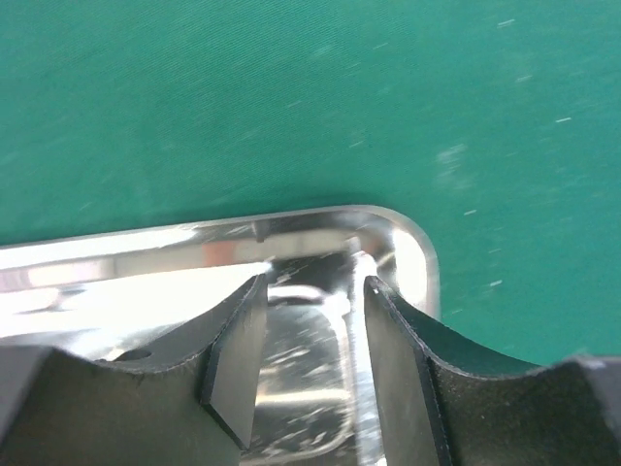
camera depth of point <262, 39> (m): 0.138
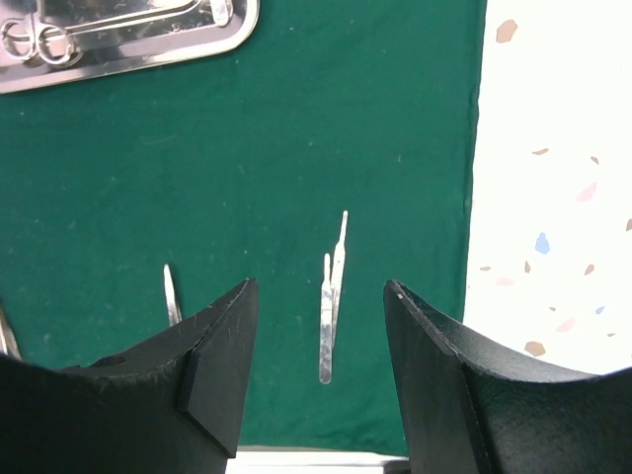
camera depth of point <524, 208> (m): 0.322
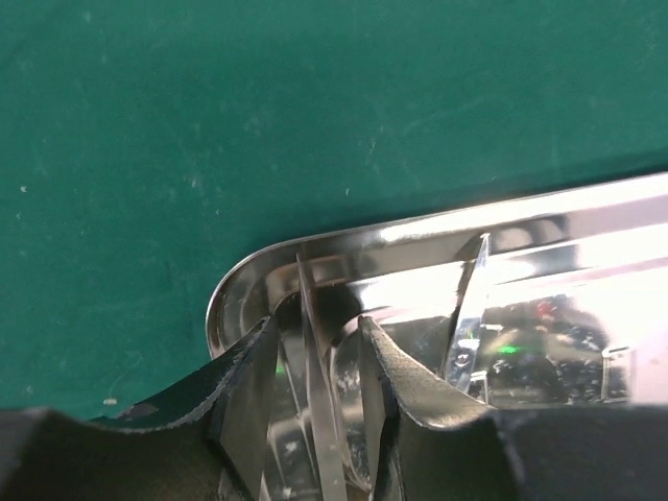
camera depth of point <276, 157> (m): 0.134
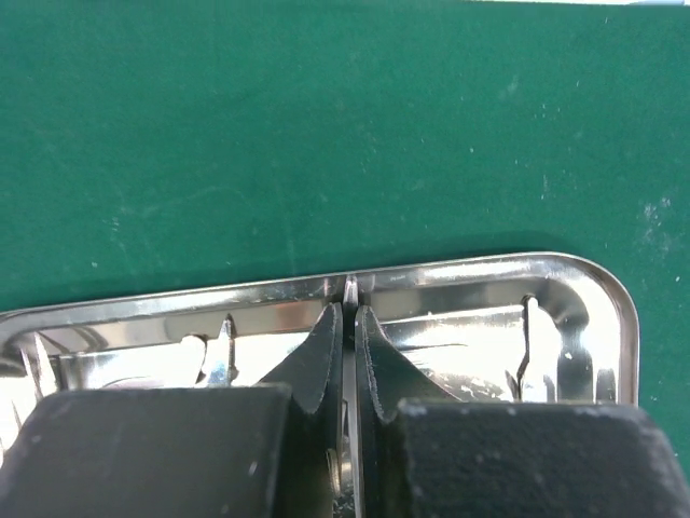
camera depth of point <138, 116> (m): 0.136
